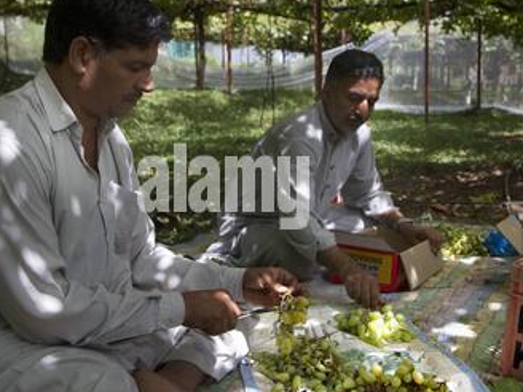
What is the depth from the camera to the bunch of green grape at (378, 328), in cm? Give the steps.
Edge pixels: (337, 328), (407, 323)
True size across the view ≈ 33.1 cm
Apparent size = √((407 − 337)² + (328 − 323)²) = 70 px
Focal length ≈ 640 px
Depth = focal length × true size / apparent size = 640 × 33.1 / 70 = 302.6 cm
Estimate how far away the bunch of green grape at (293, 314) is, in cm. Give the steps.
Edge pixels: (292, 293), (292, 329)
True size across the view ≈ 16.1 cm
Apparent size = 329 − 293 = 36 px
Depth = focal length × true size / apparent size = 640 × 16.1 / 36 = 286.2 cm
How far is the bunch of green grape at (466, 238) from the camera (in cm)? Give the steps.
Edge pixels: (437, 227), (488, 230)
True size across the view ≈ 37.1 cm
Apparent size = √((488 − 437)² + (230 − 227)²) = 51 px
Depth = focal length × true size / apparent size = 640 × 37.1 / 51 = 465.6 cm
